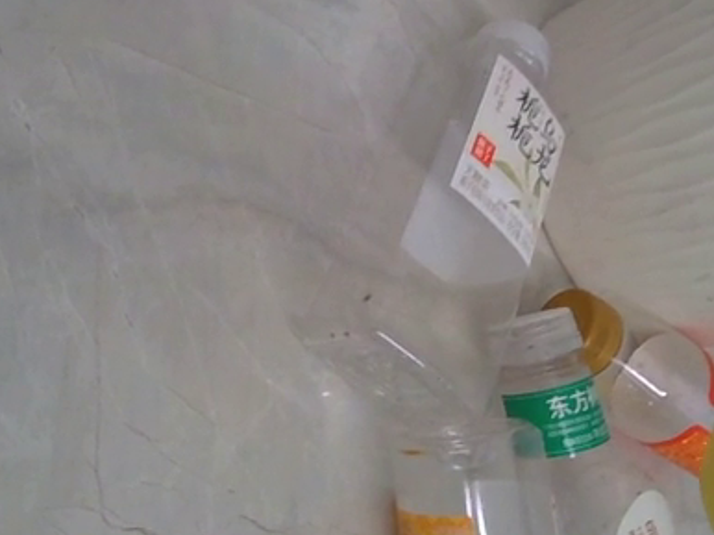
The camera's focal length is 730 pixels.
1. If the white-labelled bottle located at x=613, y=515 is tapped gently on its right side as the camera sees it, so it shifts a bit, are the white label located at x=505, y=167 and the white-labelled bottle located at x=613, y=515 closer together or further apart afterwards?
closer together
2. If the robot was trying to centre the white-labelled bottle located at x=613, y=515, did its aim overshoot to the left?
yes
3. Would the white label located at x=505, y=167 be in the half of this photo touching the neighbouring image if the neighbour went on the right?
yes
